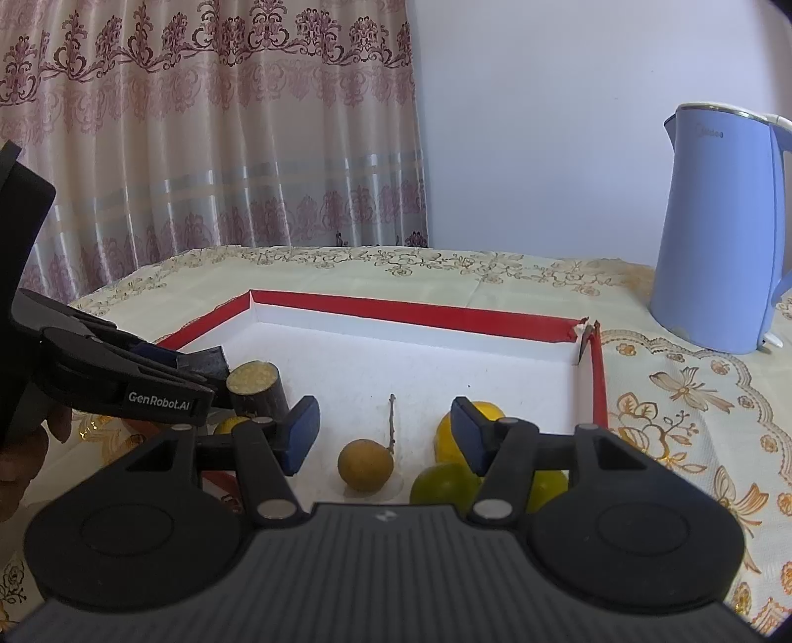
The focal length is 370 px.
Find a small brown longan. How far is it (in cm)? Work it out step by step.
Position in the image: (365, 465)
Endpoints: (341, 450), (387, 481)
Size in the image = √((387 - 341)² + (481 - 450)²) = 55 px
Actual size ≈ 2.7 cm
Depth = focal length × actual size / size in the image = 370 × 2.7 / 55 = 18.2 cm
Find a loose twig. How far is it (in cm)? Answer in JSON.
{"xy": [391, 418], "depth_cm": 22.2}
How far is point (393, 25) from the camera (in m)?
1.039
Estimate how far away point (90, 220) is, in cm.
67.8
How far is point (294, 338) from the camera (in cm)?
33.2
